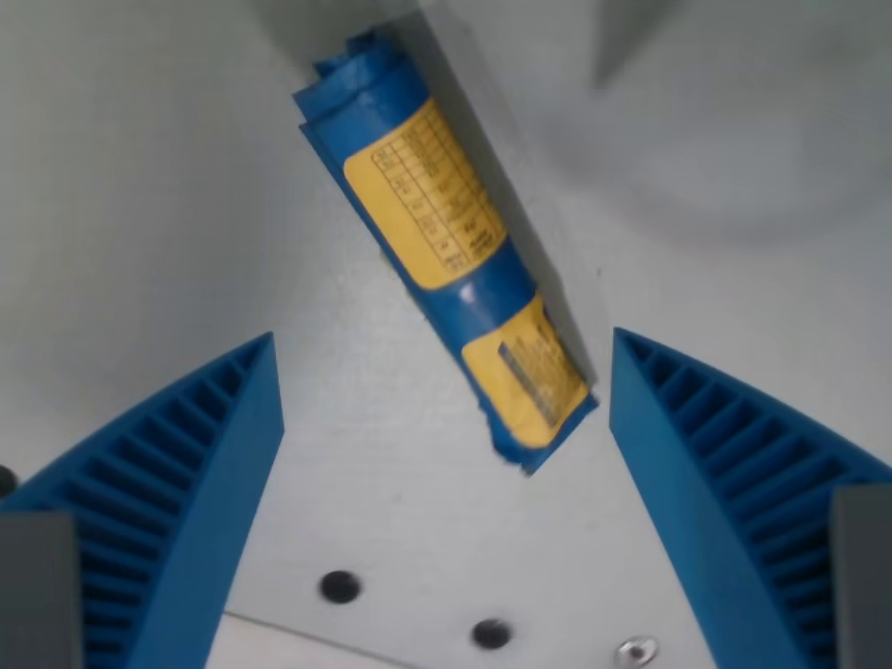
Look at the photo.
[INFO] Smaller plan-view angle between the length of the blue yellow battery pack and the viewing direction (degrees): 25
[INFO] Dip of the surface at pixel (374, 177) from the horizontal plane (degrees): 20
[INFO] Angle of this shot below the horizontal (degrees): 64
